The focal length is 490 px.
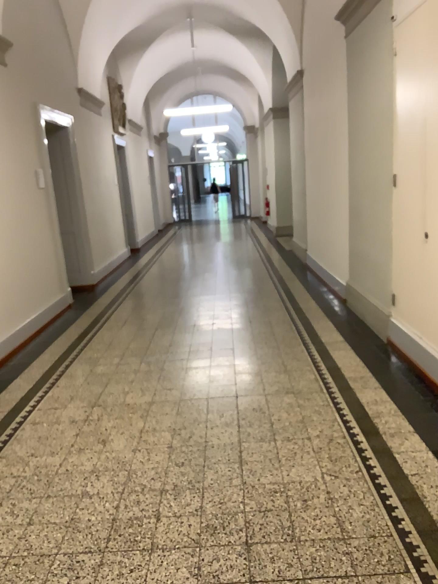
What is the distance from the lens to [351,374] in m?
3.64

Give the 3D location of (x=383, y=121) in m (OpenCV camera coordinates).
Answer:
(1.34, -1.39, 4.02)

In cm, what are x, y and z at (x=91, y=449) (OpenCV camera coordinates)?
(-75, 93, 284)

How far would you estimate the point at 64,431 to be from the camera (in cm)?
307

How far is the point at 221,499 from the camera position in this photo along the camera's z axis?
2.33 metres

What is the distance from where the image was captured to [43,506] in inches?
93.3

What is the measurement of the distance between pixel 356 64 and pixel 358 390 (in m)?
3.00

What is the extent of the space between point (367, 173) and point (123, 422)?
3097 millimetres

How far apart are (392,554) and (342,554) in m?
0.20

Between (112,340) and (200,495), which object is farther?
(112,340)

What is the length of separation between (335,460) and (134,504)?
3.44ft

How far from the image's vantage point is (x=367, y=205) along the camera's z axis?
15.2 ft

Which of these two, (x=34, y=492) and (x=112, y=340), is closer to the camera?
(x=34, y=492)

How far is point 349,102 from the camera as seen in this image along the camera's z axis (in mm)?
4809

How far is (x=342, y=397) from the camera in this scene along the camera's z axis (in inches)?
130

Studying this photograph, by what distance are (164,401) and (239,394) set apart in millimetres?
529

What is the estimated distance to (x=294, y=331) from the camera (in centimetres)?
473

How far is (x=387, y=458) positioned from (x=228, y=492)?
864 millimetres

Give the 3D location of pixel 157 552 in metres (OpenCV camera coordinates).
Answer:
(-0.26, 1.09, 2.03)

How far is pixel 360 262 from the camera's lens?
4945 mm
